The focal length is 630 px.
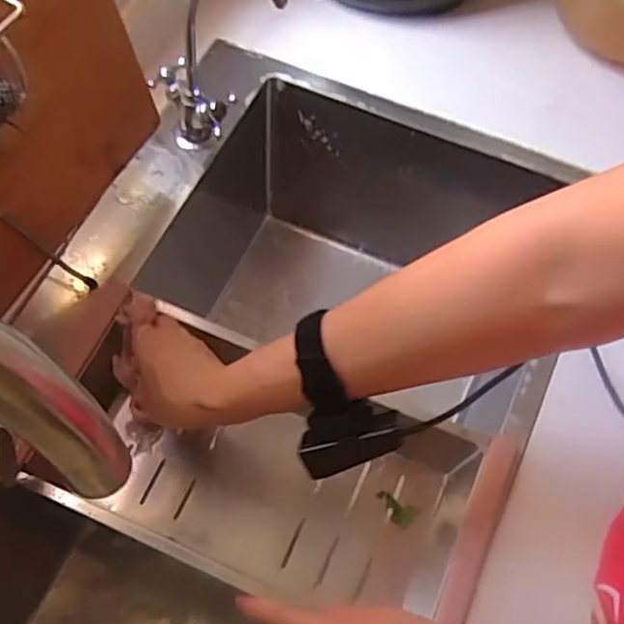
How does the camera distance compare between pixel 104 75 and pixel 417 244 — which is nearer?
pixel 104 75

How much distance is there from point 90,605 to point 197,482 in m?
0.200

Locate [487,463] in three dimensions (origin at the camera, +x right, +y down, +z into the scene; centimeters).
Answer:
(14.4, 12.7, 51.7)

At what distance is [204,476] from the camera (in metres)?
0.557

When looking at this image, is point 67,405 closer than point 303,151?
Yes

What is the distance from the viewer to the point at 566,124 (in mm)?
778

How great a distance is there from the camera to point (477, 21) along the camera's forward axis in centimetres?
79.4

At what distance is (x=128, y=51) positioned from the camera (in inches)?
22.91

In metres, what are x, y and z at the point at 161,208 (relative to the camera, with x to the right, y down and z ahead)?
(-0.148, -0.093, 0.637)

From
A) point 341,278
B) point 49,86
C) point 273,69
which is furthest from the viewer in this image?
point 341,278

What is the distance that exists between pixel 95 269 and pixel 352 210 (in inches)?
14.09

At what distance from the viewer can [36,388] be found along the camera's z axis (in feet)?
0.542

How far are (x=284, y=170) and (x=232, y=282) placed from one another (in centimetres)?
15.0

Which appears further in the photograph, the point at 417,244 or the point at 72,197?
the point at 417,244

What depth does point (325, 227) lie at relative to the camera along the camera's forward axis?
875mm

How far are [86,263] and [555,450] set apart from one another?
45.2 cm

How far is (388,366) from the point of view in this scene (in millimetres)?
389

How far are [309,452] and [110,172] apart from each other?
30.6 centimetres

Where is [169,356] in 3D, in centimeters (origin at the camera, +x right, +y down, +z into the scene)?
(-11.0, 3.6, 48.1)

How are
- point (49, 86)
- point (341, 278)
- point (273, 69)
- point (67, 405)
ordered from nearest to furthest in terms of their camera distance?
point (67, 405) → point (49, 86) → point (273, 69) → point (341, 278)

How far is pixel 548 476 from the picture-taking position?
1.774 feet

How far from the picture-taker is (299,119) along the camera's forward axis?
77.3 cm

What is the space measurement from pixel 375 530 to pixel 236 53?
53.8 centimetres
